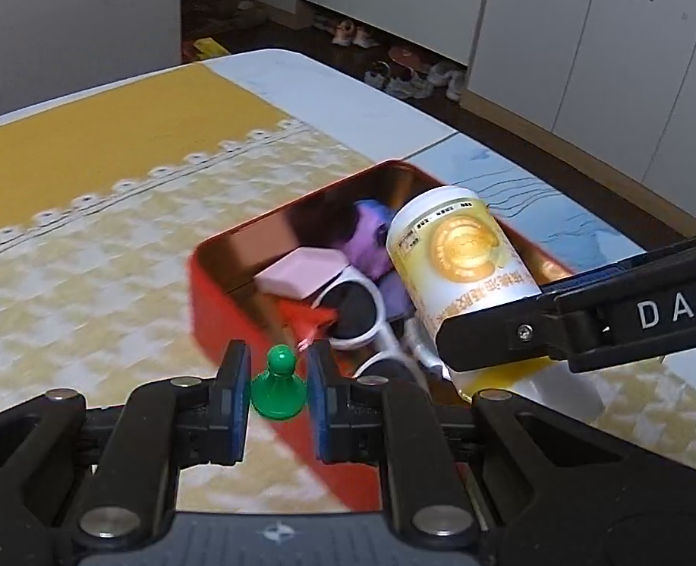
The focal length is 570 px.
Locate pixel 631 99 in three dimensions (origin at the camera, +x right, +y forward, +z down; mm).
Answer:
(1017, 1752, -608)

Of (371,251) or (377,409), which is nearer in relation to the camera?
(377,409)

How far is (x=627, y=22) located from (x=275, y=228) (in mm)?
1821

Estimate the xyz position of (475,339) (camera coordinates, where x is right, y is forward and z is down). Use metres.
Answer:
(0.039, 0.169, 0.017)

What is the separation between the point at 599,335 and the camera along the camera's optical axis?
120mm

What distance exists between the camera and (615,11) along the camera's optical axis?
1.629 m

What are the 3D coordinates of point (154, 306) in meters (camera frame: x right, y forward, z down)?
(-0.124, 0.353, 0.017)

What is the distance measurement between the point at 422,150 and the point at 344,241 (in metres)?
0.223

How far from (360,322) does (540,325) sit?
19.8 cm

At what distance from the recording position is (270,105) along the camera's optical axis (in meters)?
0.560

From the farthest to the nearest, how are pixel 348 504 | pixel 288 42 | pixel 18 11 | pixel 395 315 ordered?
pixel 288 42 > pixel 18 11 > pixel 395 315 > pixel 348 504

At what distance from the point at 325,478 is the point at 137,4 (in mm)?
1288

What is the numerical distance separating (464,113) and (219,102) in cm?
184.6

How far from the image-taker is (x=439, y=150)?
546mm

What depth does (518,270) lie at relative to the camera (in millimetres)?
199

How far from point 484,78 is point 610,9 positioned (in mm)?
620

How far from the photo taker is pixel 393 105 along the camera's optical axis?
23.73 inches

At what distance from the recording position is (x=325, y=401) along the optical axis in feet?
0.364

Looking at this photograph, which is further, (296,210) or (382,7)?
(382,7)

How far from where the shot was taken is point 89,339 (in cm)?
32.4

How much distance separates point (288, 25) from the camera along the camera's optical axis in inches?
106.19

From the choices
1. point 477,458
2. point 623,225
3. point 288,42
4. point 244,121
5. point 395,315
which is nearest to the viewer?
point 477,458

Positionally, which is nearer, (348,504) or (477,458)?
(477,458)
